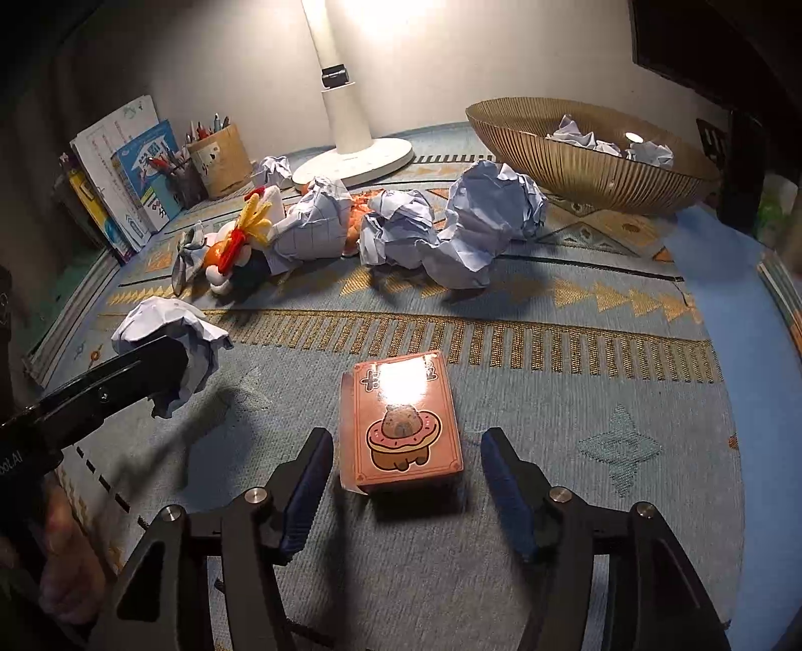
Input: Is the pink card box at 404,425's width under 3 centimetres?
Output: no
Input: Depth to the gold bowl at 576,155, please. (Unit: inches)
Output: Maybe 5.8 inches.
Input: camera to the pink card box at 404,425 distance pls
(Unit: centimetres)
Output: The depth is 11.4 centimetres.
